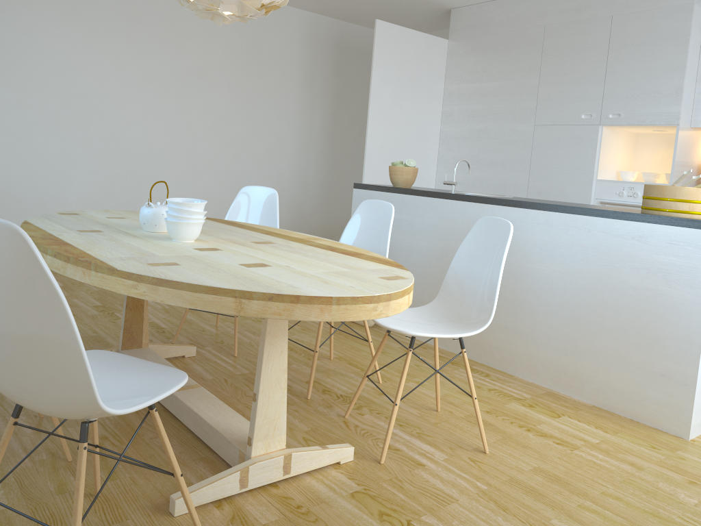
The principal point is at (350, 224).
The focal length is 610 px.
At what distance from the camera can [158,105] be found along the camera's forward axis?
5.66 m

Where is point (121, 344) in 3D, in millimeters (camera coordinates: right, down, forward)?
(-1101, 577, 2914)

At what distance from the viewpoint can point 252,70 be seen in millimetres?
6224

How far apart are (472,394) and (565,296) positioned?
1.00 m

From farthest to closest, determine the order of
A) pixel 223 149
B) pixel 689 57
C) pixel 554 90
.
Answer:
pixel 223 149 > pixel 554 90 > pixel 689 57

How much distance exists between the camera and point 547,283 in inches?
124

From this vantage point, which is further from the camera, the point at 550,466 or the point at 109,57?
the point at 109,57

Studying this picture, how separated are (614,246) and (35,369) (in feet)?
8.19

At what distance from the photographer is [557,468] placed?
7.41ft

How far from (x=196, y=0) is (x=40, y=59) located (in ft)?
11.2

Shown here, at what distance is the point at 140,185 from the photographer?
18.5ft

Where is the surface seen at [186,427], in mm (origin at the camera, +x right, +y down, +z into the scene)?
(-639, 789, 2363)

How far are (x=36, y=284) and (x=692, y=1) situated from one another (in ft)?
15.3

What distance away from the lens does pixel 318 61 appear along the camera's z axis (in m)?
6.73

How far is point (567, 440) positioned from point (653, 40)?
130 inches

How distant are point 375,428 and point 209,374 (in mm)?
925

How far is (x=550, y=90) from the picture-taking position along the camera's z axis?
5.16 metres

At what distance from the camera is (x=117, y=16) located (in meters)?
5.33

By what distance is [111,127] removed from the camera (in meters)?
5.41

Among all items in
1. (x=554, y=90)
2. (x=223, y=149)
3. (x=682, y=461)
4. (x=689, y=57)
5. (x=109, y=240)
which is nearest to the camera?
(x=109, y=240)

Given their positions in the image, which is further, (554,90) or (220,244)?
(554,90)

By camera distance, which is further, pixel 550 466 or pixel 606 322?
pixel 606 322

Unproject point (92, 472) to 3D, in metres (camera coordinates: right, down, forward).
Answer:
(-0.84, 0.81, 1.98)
